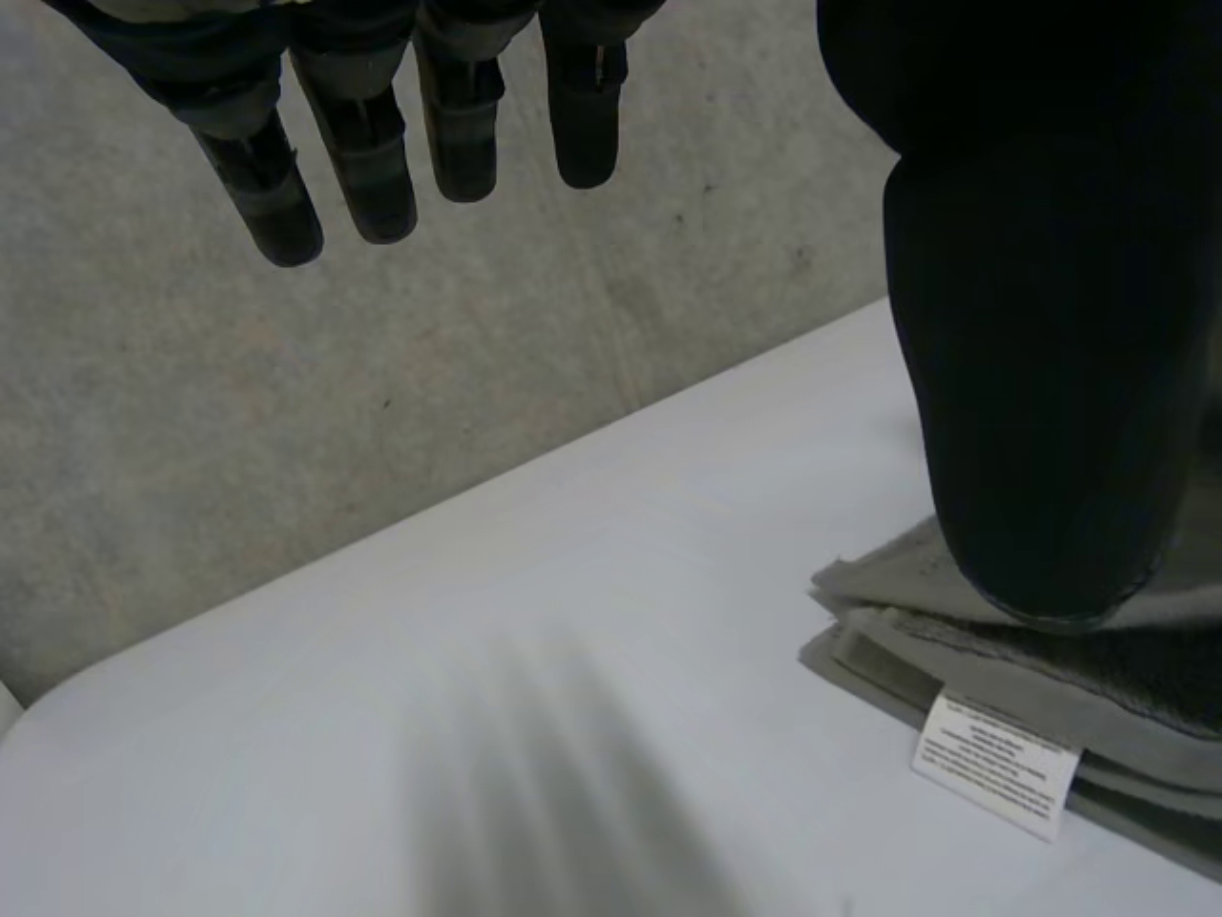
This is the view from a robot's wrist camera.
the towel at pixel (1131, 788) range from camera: 21.5 cm.
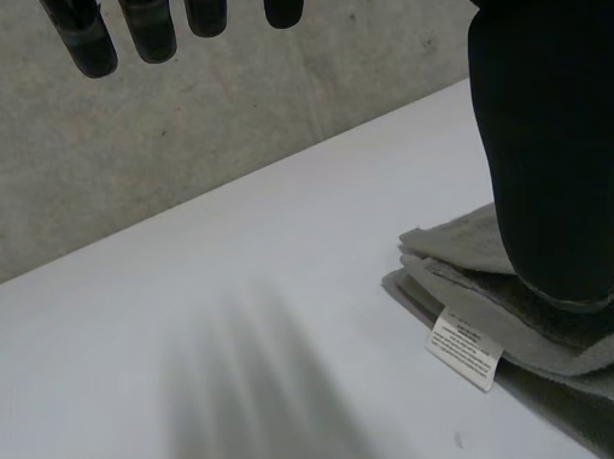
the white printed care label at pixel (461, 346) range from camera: 26.1 cm.
